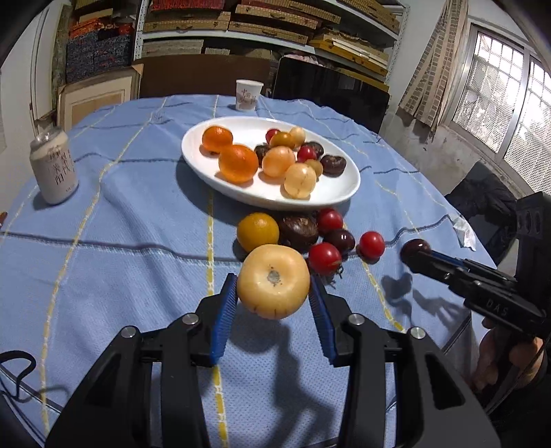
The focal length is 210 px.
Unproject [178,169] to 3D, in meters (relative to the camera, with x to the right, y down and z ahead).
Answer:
(-0.128, -0.079, 0.260)

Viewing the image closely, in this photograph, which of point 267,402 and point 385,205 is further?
point 385,205

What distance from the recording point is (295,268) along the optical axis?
0.112m

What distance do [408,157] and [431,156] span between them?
0.227 m

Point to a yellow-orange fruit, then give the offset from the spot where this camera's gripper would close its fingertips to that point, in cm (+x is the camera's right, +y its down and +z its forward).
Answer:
[257,232], offset (-1.2, -3.1, 4.2)

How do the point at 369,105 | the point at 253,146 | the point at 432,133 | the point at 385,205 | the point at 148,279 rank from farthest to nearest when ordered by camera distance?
the point at 369,105 > the point at 432,133 > the point at 253,146 > the point at 385,205 > the point at 148,279

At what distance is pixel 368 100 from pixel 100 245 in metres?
1.810

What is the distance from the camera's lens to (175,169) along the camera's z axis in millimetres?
257

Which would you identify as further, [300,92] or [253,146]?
[300,92]

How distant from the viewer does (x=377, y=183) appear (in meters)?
0.350

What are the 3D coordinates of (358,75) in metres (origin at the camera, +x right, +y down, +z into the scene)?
(0.655, -1.150, 1.208)

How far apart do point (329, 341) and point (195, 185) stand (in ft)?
0.748

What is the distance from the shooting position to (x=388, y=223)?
269 mm

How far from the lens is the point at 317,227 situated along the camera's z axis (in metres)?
0.212

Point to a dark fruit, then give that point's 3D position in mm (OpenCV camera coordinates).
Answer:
[340, 240], at (65, 13, 196)

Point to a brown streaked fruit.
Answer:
(298, 233)

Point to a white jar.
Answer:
(53, 169)

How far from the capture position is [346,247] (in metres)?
0.196

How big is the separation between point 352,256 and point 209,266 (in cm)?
14.6

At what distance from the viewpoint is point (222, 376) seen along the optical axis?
11.1 centimetres

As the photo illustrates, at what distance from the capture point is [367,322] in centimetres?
7.1

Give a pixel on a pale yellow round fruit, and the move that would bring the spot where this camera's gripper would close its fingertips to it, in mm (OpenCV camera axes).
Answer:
(273, 287), offset (1, -4, -25)
